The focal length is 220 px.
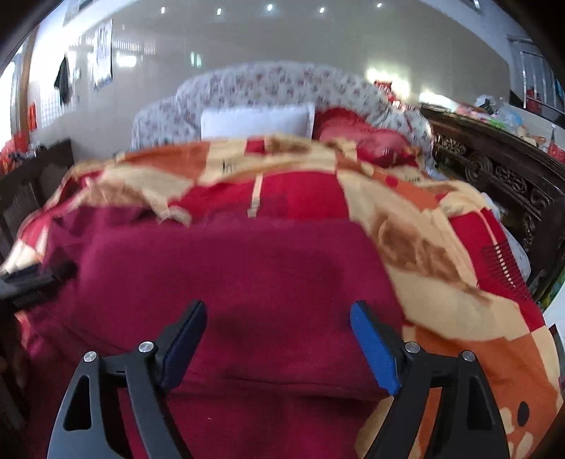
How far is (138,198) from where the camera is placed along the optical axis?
0.948 ft

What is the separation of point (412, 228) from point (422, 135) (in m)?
0.71

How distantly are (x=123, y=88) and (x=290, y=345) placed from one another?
1545mm

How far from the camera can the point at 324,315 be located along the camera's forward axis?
0.12m

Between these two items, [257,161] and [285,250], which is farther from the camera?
[257,161]

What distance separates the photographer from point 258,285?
13.3 cm

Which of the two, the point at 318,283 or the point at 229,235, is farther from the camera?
the point at 229,235

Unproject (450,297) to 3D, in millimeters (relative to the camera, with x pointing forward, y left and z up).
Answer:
(157, -166, -52)

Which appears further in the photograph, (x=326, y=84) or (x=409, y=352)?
(x=326, y=84)

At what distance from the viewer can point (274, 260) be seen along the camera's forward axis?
14.5cm

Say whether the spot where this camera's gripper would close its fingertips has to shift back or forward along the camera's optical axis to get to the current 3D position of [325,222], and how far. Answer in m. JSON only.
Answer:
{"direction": "forward", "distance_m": 0.049}

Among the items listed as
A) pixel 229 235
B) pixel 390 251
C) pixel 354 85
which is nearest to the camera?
pixel 229 235

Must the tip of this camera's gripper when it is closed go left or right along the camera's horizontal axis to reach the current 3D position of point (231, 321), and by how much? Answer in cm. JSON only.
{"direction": "left", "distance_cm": 2.8}

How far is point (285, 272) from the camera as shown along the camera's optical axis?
0.456 ft

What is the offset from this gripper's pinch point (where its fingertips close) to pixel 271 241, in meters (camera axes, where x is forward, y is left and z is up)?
(0.028, 0.006, 0.038)

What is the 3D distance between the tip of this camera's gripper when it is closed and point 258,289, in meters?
0.02

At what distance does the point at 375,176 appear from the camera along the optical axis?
1.438 ft

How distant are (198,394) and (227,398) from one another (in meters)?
0.02

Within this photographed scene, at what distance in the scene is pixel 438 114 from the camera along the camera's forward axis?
2.422ft

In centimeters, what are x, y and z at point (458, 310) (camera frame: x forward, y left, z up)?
(14.5, -17.0, -6.3)

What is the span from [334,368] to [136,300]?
138 millimetres

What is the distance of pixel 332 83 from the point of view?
646 mm

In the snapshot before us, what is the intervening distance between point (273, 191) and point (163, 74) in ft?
3.86

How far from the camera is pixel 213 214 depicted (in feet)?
0.93

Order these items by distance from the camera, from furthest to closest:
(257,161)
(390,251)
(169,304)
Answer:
(257,161)
(390,251)
(169,304)

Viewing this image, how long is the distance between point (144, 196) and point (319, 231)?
0.28 meters

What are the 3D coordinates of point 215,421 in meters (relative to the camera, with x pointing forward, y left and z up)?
(0.090, 0.036, -0.103)
